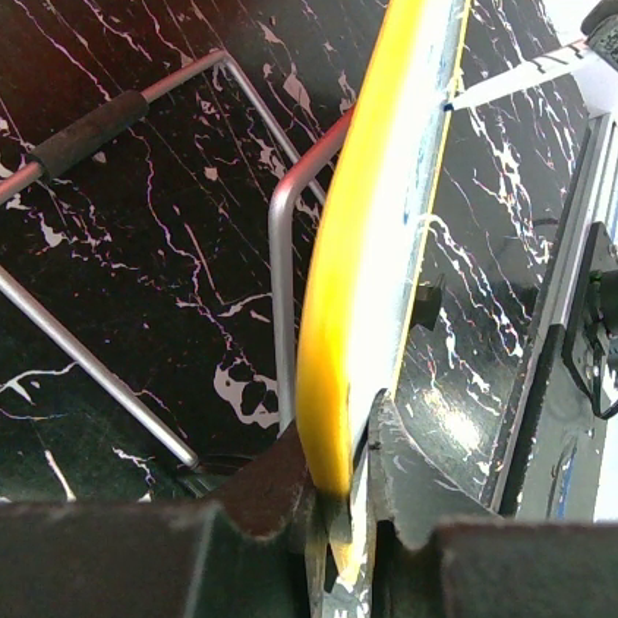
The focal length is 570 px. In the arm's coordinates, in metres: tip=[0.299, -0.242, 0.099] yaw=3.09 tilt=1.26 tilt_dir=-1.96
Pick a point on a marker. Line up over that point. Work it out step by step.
Marker: pixel (571, 57)
Spot straight below the gripper: (164, 431)
Offset right in the image ≈ 0.089 m
Offset up in the image ≈ 0.146 m
Image right, in the arm's axes = (cos(yaw), sin(yaw)) = (cos(3.09), sin(3.09)) = (-0.999, 0.052)
Image up, in the arm's axes = (-sin(yaw), cos(yaw)) = (-0.052, -0.999)
Move = offset right × image right + offset up × image up = 0.089 × (-0.999, 0.052) + 0.146 × (-0.052, -0.999) = (-0.097, -0.141) m
Target = tip + move = (0.299, -0.242) + (-0.097, -0.141) = (0.202, -0.383) m
Distance to move = √((-0.097)² + (-0.141)²) = 0.171 m
Lined up before moving (within 0.02 m)? 0.171 ≥ 0.02, so no
